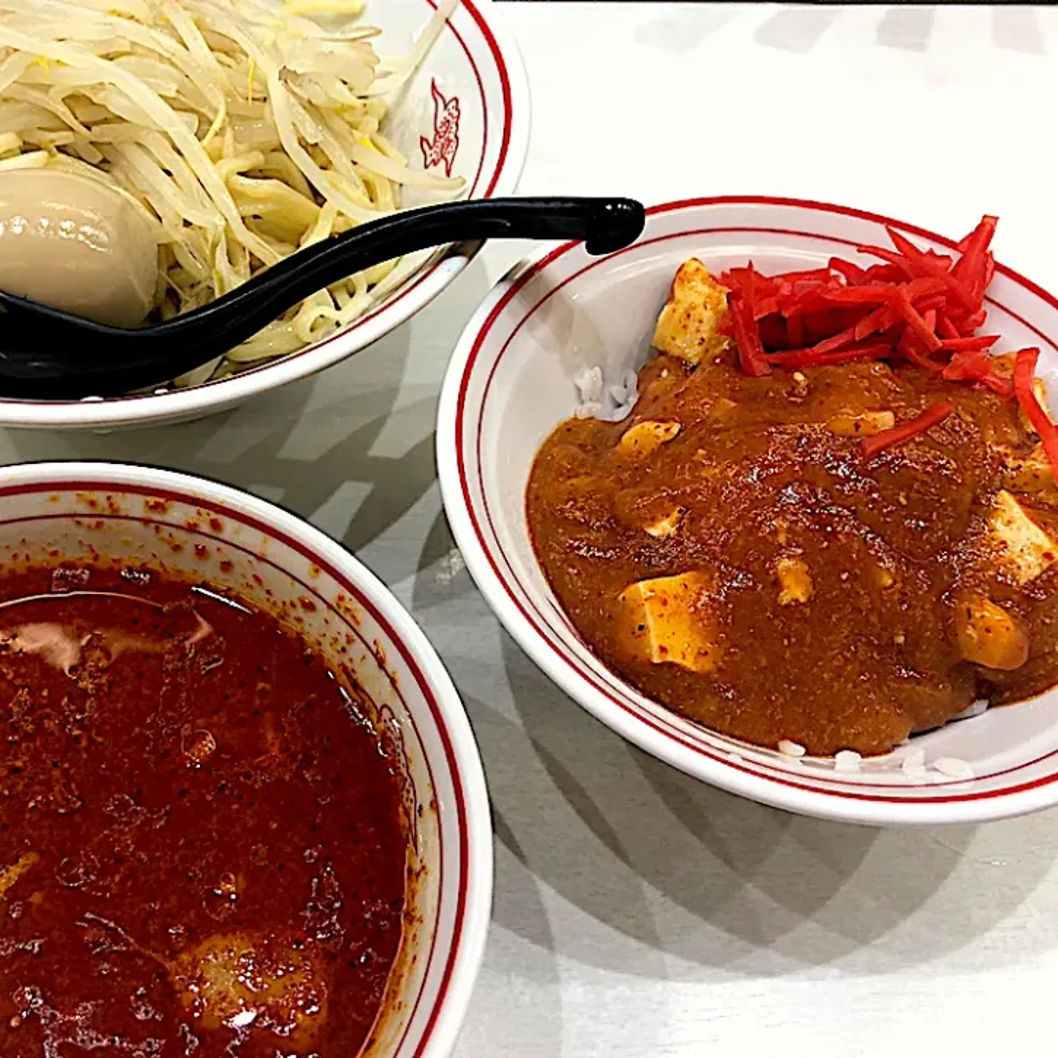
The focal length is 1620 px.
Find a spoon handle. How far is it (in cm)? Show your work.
Position in the image: (397, 242)
Endpoints: (165, 326), (638, 203)
Size in pixels = sqrt((638 - 165)^2 + (326 - 203)^2) = 489 px
Real size ≈ 10.0 cm
Distance = focal length * real size / size in pixels = 1620 * 10.0 / 489 = 33.1 cm
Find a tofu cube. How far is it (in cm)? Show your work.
Position in the image: (692, 315)
Endpoints: (686, 361), (699, 261)
Size in pixels = sqrt((699 - 686)^2 + (361 - 261)^2) = 101 px
Real size ≈ 2.1 cm
Distance = focal length * real size / size in pixels = 1620 * 2.1 / 101 = 33.7 cm
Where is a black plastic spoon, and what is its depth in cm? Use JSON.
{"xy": [177, 345], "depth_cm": 32.8}
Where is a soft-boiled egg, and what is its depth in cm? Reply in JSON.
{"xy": [43, 242], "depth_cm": 33.1}
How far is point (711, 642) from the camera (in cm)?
30.4
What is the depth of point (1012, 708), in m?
0.315
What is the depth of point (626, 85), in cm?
45.9
